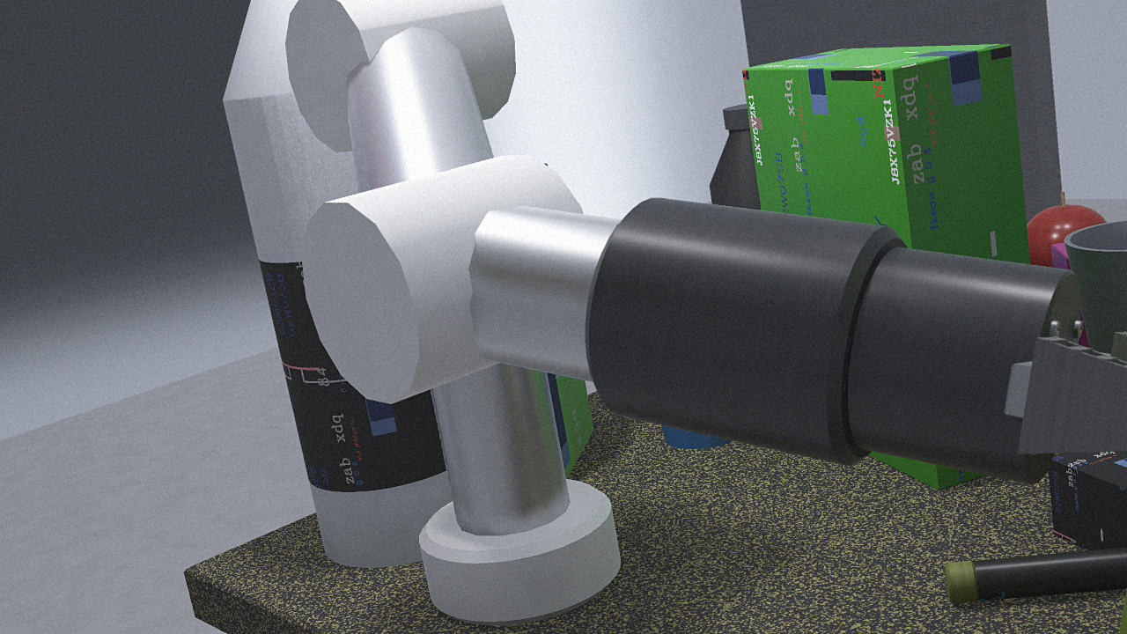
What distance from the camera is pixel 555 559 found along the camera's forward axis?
570mm

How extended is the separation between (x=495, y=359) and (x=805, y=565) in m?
0.222

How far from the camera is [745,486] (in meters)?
0.684

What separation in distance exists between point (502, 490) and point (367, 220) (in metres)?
0.200

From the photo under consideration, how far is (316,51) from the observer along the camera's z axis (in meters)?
0.556

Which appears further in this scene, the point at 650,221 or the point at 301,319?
the point at 301,319

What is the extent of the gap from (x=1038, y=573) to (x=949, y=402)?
21.0 cm

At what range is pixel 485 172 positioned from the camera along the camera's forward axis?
0.443 m

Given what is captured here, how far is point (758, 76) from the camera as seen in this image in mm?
711

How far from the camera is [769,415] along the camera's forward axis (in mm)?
365

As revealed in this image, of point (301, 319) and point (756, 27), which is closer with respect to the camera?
point (301, 319)

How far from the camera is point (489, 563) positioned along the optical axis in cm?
56.7

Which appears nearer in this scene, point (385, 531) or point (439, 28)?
point (439, 28)

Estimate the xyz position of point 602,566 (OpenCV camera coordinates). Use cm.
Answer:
(1.7, 10.8, 58.7)

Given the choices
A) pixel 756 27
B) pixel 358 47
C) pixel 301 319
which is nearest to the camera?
pixel 358 47

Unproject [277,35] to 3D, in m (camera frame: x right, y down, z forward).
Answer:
(-0.130, -0.128, 0.615)

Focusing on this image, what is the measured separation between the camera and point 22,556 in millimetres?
3504

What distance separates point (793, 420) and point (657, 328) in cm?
4.5

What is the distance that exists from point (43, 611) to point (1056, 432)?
3176 mm

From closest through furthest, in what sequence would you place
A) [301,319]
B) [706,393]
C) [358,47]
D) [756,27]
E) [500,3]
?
[706,393] < [358,47] < [500,3] < [301,319] < [756,27]

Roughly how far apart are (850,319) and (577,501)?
277 millimetres

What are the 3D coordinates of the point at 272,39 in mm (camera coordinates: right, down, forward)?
(-132, -126, 615)

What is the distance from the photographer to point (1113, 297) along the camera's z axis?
705 mm
